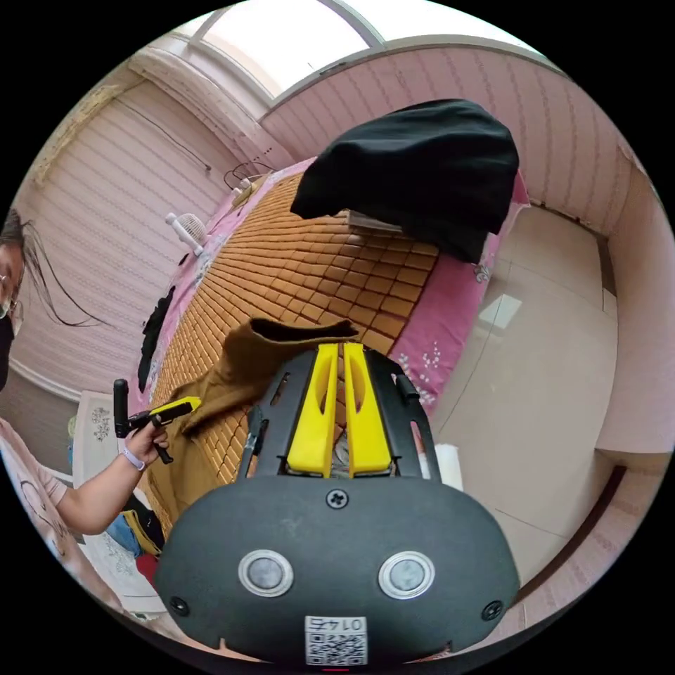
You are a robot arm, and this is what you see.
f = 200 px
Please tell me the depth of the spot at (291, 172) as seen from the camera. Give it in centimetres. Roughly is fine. 70
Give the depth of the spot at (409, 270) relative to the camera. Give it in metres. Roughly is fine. 0.24
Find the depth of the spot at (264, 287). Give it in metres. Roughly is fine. 0.40
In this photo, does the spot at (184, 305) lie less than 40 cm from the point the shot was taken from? No
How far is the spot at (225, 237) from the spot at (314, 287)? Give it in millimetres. 807
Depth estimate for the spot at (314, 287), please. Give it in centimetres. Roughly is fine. 32
